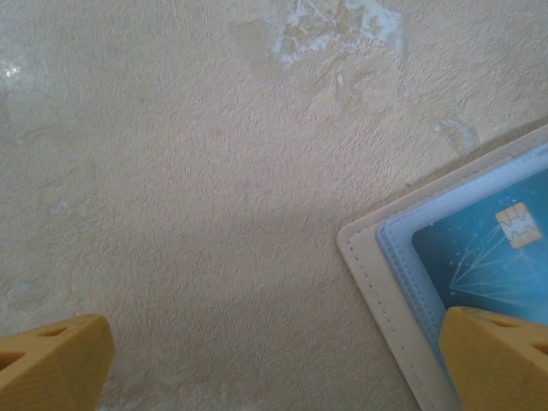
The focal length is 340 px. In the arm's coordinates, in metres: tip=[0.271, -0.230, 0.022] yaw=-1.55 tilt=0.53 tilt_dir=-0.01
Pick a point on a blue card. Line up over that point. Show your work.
Blue card: at (482, 254)
Going straight down, the gripper lands at: (272, 317)
Error right in the picture ~ 0.060 m
Error up in the picture ~ 0.020 m
Picture right, in the arm's axes = (cos(yaw), sin(yaw)) = (cos(-1.55), sin(-1.55)) = (0.021, -1.000)
Picture up, in the arm's axes = (-sin(yaw), cos(yaw)) = (1.000, 0.021)
Move = error right * picture right + error up * picture up = 0.060 * (0.021, -1.000) + 0.020 * (1.000, 0.021) = (0.021, -0.060) m
Target = tip + move = (0.271, -0.230) + (0.021, -0.060) = (0.292, -0.290) m
Distance to move = sqrt(0.021**2 + (-0.060)**2) = 0.064 m
Already lined up (within 0.02 m)? 0.064 >= 0.02, so no
